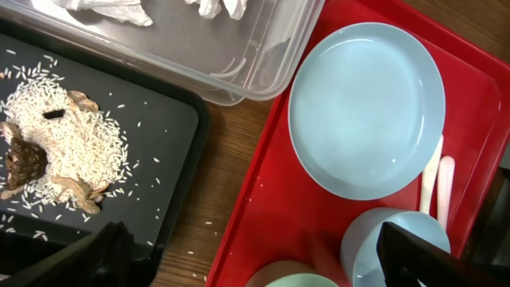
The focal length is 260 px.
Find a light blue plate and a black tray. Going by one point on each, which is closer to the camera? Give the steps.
Light blue plate: pixel (367, 104), depth ≈ 28.8 cm
Black tray: pixel (169, 138), depth ≈ 25.0 cm
Depths: 25.0 < 28.8
Answer: black tray
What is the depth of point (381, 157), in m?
0.298
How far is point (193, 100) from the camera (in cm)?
24.3
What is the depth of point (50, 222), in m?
0.237
